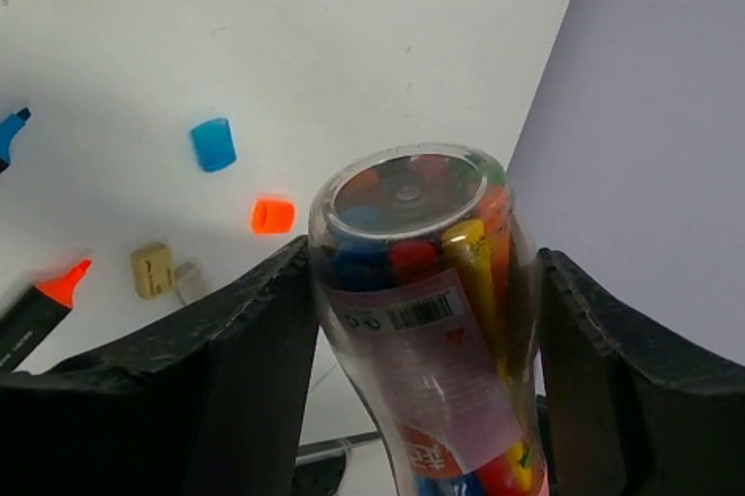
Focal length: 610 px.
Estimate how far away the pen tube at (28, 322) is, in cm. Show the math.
True size ≈ 2.5 cm
Edges: (12, 306), (44, 338)
Apparent size = sqrt((44 - 12)^2 + (338 - 306)^2) = 45 px
Distance = focal length * true size / apparent size = 610 * 2.5 / 45 = 33.9 cm
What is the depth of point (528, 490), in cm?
16.1
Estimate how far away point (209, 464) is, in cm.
8.1
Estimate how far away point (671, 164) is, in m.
0.775
